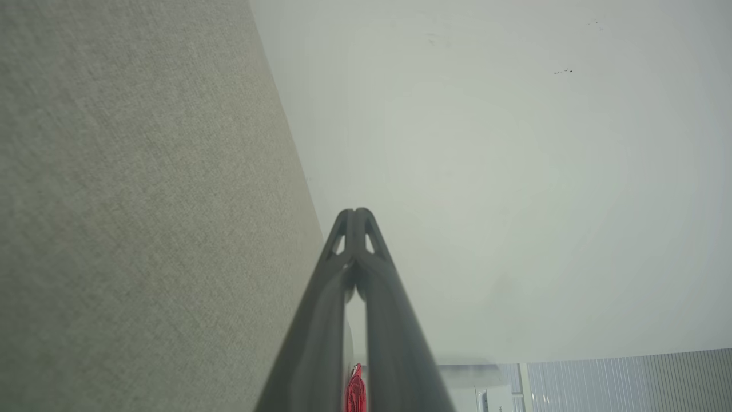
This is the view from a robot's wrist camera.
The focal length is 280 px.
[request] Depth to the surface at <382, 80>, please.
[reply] The camera is 0.511 m from the surface at <382, 80>.
